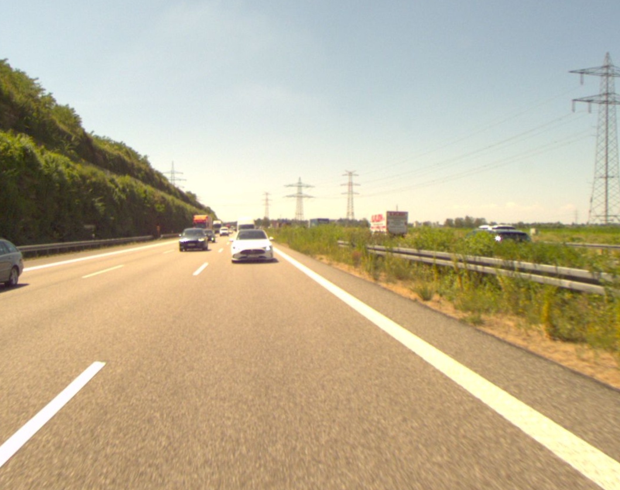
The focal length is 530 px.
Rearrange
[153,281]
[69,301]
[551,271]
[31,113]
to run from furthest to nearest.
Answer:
[31,113] > [153,281] > [69,301] > [551,271]

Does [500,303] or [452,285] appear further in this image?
[452,285]

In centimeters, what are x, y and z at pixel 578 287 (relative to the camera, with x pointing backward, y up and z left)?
(-845, -61, -383)

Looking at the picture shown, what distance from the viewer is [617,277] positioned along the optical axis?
785 centimetres

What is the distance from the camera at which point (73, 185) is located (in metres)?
47.5

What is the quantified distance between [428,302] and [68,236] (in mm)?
40960

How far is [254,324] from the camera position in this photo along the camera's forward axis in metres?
9.10

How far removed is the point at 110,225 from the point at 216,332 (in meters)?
54.2

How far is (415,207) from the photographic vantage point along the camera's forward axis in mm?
61987

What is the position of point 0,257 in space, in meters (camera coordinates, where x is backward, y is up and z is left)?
(-14.00, -0.35, 8.79)

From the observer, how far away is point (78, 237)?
4483cm

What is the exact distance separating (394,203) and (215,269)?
145 ft

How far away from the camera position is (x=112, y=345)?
7.52 m

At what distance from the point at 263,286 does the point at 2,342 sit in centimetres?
782

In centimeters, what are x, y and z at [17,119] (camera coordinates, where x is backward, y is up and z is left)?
(-4995, 1263, 2973)

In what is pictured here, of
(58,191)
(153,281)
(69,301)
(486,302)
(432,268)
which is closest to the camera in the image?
(486,302)

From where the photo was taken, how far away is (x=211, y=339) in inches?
308

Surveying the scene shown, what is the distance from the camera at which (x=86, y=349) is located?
7.20 m

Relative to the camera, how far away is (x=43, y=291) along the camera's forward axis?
550 inches

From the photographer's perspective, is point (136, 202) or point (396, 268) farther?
point (136, 202)

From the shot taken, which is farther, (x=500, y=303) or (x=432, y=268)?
(x=432, y=268)

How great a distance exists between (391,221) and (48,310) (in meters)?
53.9

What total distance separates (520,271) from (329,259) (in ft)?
46.9
